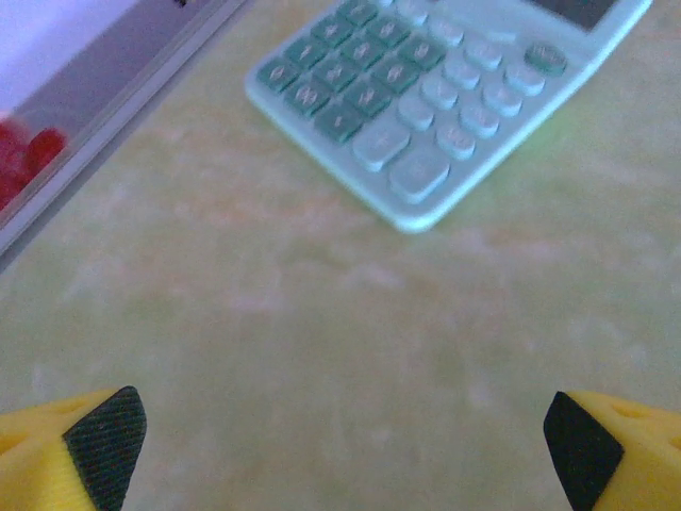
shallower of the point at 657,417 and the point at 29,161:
the point at 657,417
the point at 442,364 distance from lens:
14.3 centimeters
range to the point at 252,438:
13.6 centimeters
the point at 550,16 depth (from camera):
18.0 centimeters
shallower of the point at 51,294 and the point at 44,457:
the point at 44,457
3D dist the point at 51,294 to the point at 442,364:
15.4 centimeters
